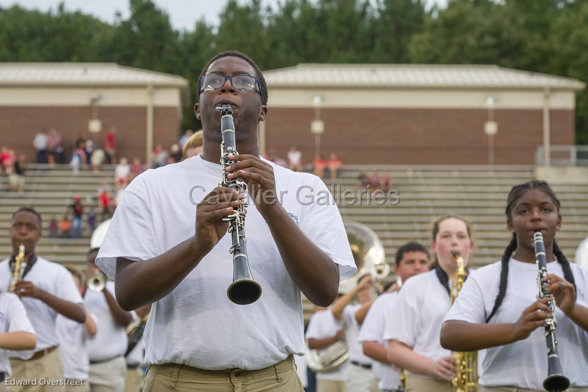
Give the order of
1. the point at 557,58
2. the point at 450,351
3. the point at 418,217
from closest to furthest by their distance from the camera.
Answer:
1. the point at 450,351
2. the point at 418,217
3. the point at 557,58

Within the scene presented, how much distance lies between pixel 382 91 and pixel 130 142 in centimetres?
1054

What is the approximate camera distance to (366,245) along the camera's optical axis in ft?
36.6

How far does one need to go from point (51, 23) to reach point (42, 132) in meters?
29.2

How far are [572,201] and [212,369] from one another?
26.1 meters

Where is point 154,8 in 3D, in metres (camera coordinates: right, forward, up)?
(-10.03, 59.62, 13.46)

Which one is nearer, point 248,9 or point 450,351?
point 450,351

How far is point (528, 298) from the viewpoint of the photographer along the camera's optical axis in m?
4.50

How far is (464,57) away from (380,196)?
26.0m

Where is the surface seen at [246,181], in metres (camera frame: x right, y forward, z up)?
(-0.19, 3.29, 0.06)

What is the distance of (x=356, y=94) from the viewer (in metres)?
33.9

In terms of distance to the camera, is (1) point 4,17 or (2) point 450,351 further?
(1) point 4,17

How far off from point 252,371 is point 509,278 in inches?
74.1

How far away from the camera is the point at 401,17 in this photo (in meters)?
60.5

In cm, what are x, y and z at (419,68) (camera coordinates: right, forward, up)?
(544, 3612, 551)

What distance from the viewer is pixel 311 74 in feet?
115

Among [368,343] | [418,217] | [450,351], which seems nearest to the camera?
[450,351]

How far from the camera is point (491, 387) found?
4.55 metres

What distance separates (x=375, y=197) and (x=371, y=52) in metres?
35.2

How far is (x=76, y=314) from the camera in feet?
22.7

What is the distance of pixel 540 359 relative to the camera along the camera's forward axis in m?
4.44

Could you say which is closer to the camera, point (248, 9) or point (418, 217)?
point (418, 217)

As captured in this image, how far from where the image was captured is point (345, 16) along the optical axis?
59.8 meters
